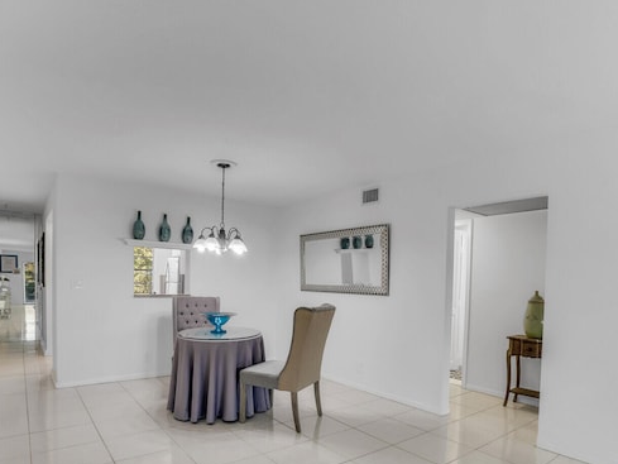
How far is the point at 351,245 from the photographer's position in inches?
198

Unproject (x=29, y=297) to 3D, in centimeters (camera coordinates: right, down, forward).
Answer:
(-1070, 252, 1619)

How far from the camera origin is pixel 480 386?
188 inches

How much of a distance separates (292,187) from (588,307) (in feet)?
10.7

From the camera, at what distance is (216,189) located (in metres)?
5.32

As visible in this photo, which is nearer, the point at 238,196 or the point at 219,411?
the point at 219,411

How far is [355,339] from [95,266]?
3.17 meters

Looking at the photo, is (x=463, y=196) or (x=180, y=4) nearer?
(x=180, y=4)

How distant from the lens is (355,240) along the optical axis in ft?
16.3

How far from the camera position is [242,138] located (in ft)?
10.9

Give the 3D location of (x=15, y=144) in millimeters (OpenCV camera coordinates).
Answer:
(-2467, -733, 3571)

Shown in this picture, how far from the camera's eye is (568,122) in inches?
111

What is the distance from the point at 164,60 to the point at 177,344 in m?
2.68

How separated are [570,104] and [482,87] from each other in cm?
65

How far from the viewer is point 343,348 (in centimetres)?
511

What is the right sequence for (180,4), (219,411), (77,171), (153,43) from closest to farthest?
(180,4), (153,43), (219,411), (77,171)

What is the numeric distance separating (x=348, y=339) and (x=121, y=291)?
2.80 meters

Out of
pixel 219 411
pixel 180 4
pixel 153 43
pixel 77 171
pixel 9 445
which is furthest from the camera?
pixel 77 171

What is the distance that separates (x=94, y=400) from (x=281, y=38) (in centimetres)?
399

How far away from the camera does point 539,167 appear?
10.7 feet

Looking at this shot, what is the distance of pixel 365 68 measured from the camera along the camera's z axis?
7.07 ft

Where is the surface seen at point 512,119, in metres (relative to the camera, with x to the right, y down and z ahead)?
(1.38, -0.76, 2.82)

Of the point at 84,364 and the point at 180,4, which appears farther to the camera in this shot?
the point at 84,364
